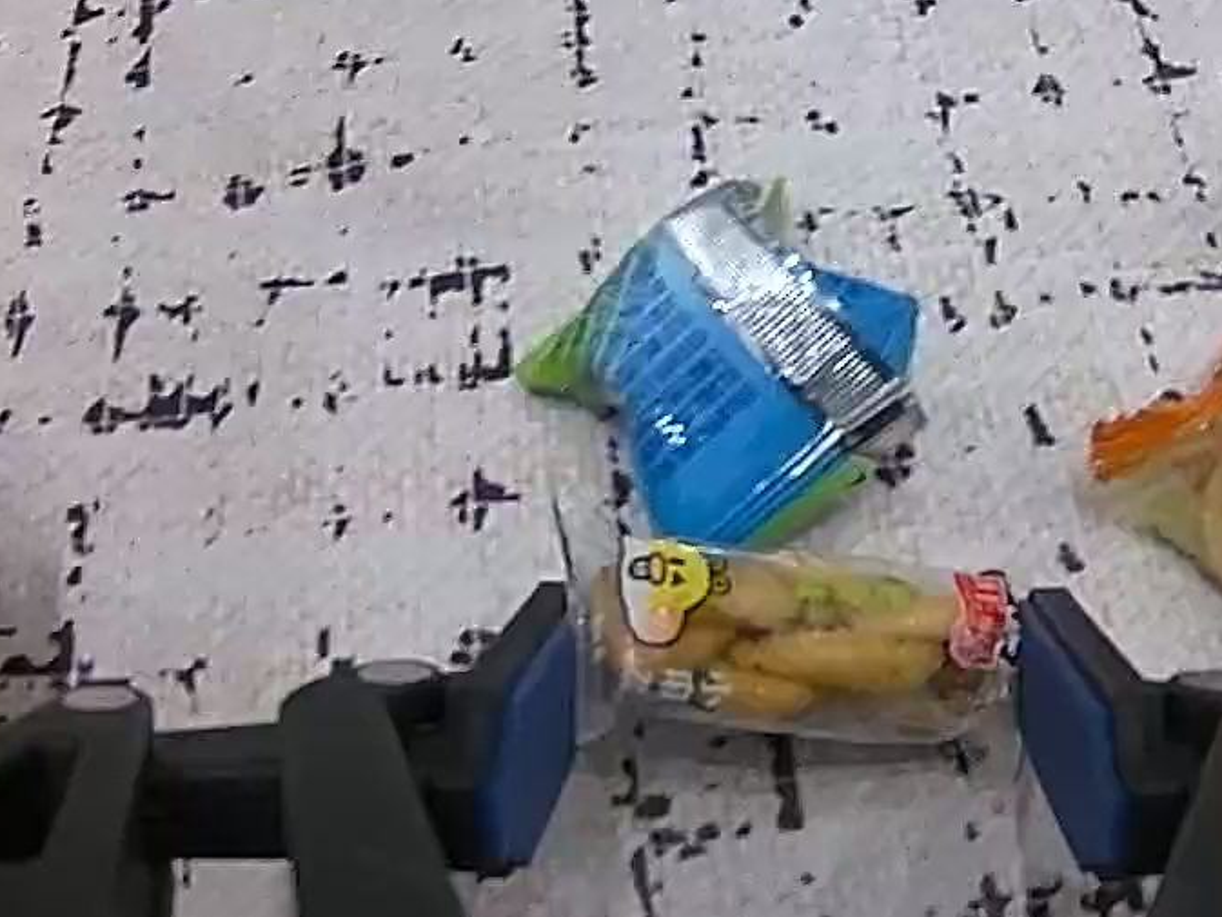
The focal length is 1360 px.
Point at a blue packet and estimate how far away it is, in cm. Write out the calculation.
Position in the image: (756, 374)
Opposite edges: (637, 479), (834, 272)
Size in the image = √((834 − 637)² + (479 − 272)²) = 286 px
Real size ≈ 3.7 cm
Depth = focal length × real size ÷ size in the image = 1360 × 3.7 ÷ 286 = 17.6 cm
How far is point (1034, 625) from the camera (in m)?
0.131
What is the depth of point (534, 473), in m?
0.188
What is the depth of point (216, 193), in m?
0.214
